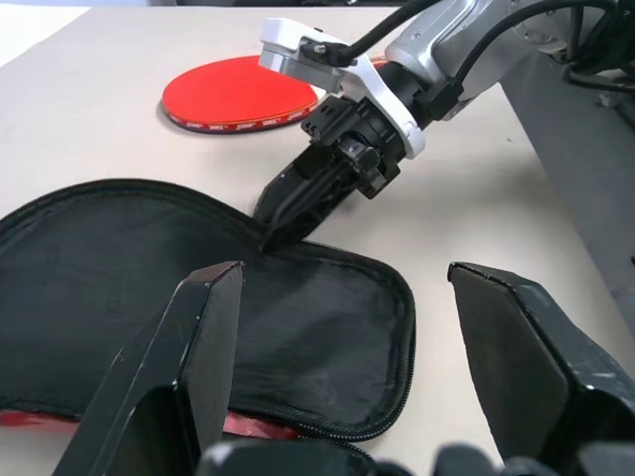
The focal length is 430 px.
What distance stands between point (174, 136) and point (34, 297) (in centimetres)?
22.7

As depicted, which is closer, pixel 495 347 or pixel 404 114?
pixel 495 347

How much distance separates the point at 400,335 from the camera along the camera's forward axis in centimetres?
22.9

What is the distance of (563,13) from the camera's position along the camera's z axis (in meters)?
0.229

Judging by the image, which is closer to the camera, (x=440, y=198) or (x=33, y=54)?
(x=440, y=198)

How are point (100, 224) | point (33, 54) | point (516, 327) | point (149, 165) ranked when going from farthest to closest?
1. point (33, 54)
2. point (149, 165)
3. point (100, 224)
4. point (516, 327)

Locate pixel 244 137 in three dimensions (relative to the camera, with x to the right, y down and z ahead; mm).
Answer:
(-70, -95, 400)

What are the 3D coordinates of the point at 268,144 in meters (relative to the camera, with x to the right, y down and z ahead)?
(-0.046, -0.087, 0.392)

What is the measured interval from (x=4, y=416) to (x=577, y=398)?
0.754 ft

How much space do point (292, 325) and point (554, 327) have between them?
179 millimetres

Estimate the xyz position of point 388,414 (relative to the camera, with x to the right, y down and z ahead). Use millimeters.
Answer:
(33, 83, 197)

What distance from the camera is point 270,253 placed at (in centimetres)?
26.4

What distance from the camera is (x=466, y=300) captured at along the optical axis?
0.320 feet

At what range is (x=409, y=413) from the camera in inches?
8.02

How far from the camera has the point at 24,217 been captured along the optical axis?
246 millimetres

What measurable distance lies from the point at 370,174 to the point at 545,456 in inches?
7.54

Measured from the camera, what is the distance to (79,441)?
5.5cm

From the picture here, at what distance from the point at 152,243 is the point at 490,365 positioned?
22.0 centimetres

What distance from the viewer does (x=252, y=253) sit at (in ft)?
0.867

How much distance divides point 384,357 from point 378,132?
4.90 inches

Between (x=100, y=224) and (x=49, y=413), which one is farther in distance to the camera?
(x=100, y=224)

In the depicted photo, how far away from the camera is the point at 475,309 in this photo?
0.298 ft

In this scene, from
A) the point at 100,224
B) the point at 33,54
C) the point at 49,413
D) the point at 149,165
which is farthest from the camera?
the point at 33,54
